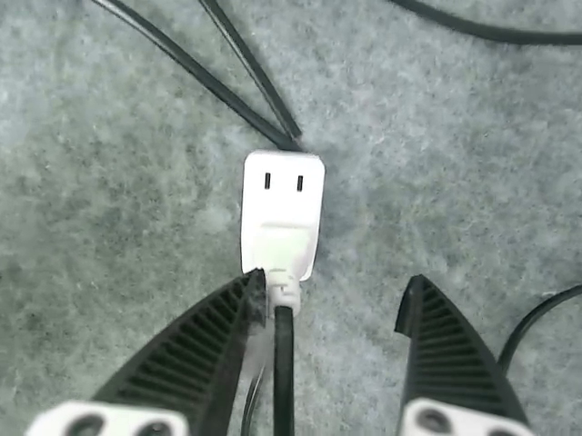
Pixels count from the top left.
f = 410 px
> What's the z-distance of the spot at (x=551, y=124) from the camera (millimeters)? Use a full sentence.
The spot at (x=551, y=124) is at a depth of 176 mm.
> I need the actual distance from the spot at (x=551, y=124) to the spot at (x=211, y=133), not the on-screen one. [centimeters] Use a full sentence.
From the spot at (x=551, y=124) to the spot at (x=211, y=133) it is 14.4 cm.
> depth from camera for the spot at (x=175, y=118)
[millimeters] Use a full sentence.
The spot at (x=175, y=118) sits 167 mm from the camera.
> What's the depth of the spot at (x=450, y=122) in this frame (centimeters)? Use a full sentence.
The range from the camera to the spot at (x=450, y=122) is 17.3 cm.
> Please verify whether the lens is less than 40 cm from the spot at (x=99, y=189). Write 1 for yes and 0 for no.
1
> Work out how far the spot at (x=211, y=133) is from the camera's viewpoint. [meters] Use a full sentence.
The distance between the lens and the spot at (x=211, y=133) is 0.168 m.
